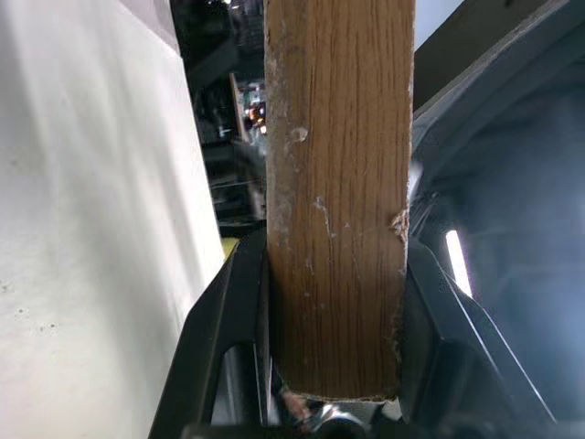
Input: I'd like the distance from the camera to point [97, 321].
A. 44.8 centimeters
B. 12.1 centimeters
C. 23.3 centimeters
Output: C
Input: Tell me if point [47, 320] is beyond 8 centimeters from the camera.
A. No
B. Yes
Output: B
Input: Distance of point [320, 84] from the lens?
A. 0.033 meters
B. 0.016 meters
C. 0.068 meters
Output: C
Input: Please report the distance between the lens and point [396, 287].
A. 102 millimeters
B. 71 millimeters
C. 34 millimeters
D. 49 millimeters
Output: B
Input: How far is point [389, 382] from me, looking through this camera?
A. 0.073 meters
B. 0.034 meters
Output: A
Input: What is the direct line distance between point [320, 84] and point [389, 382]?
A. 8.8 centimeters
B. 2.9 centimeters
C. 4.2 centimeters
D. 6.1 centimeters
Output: D
